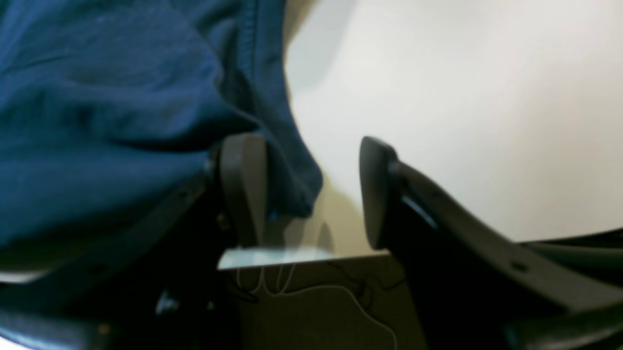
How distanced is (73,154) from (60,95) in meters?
0.032

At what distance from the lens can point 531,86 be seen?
0.177m

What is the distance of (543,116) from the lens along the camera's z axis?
174 mm

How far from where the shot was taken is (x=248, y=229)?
91 millimetres

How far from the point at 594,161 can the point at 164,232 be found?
24.5 cm

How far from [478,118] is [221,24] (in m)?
0.169

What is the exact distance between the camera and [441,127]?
16.9 centimetres

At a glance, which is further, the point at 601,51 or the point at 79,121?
the point at 601,51

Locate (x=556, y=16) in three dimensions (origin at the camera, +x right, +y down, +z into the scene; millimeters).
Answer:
(174, -113, 187)

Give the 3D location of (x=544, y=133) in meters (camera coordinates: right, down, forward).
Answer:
(0.151, -0.027, 0.172)

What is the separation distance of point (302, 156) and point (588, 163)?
186mm

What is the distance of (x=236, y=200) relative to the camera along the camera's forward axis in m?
0.084

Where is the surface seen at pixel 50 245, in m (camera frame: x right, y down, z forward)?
(-0.128, 0.034, 0.128)

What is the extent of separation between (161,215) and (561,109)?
23.8 cm

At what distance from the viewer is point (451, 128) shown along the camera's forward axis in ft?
0.556

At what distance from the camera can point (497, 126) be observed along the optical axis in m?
0.171

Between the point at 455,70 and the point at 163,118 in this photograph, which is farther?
the point at 455,70

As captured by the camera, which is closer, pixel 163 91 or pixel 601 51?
pixel 163 91

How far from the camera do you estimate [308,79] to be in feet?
0.559

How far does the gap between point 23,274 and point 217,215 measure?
123 mm

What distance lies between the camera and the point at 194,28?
155mm
